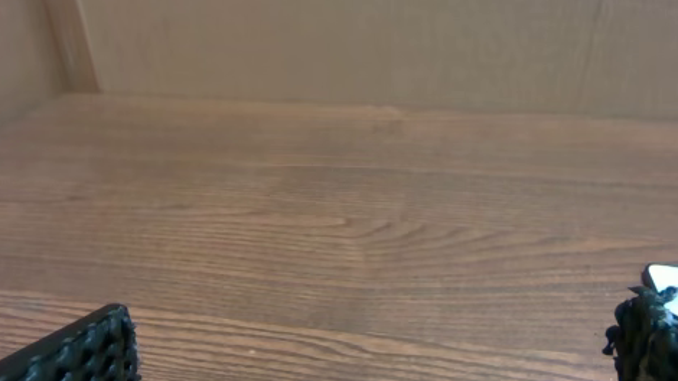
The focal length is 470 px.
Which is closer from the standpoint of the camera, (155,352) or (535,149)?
(155,352)

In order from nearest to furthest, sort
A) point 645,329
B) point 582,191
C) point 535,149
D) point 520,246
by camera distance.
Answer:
point 645,329 < point 520,246 < point 582,191 < point 535,149

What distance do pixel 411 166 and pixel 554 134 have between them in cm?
18.6

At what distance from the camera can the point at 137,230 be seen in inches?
16.40

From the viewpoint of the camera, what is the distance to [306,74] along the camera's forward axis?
623 mm

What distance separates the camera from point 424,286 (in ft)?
1.117

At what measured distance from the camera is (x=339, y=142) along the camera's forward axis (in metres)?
0.538

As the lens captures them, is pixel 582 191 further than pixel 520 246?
Yes

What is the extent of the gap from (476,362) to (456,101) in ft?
1.281

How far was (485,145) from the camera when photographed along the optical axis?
51.8 cm

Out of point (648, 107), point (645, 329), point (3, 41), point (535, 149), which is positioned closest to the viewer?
point (645, 329)

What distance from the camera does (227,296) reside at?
1.127 feet

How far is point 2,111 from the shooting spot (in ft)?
2.081

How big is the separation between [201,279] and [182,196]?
0.410 ft

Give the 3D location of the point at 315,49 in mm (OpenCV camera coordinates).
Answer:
(-30, -183, 602)

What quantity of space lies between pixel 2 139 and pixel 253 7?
1.135 feet

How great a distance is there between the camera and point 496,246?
0.373 meters

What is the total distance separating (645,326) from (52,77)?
0.803 meters

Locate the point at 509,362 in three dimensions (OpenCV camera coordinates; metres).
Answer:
(0.104, 0.104, 0.284)

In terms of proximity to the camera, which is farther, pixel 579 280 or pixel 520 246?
pixel 520 246

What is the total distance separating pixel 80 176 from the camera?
1.643ft

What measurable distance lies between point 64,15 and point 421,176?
1.798 feet

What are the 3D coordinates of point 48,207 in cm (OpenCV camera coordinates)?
(-27.2, 1.5, 45.3)
